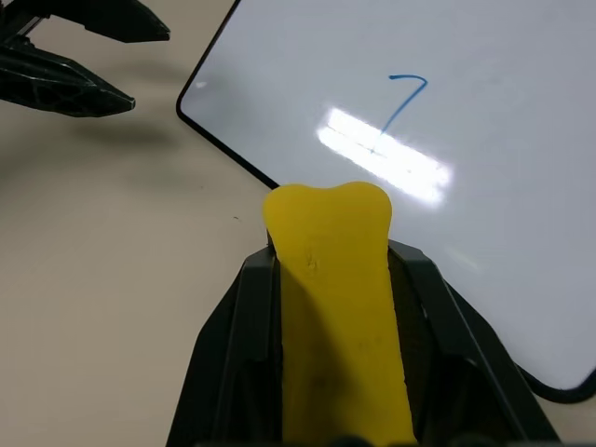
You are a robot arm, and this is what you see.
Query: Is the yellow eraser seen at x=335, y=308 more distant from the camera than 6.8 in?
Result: no
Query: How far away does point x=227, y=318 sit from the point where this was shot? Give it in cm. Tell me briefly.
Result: Point x=227, y=318 sits 7.0 cm from the camera.
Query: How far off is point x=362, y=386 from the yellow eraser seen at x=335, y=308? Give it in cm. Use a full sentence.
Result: The direct distance between the yellow eraser seen at x=335, y=308 and point x=362, y=386 works out to 1.7 cm.
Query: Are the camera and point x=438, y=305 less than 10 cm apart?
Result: yes
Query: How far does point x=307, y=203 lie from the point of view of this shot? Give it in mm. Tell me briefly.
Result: The depth of point x=307, y=203 is 97 mm.
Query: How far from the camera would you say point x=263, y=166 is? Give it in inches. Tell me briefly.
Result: Point x=263, y=166 appears at a camera distance of 7.9 in.
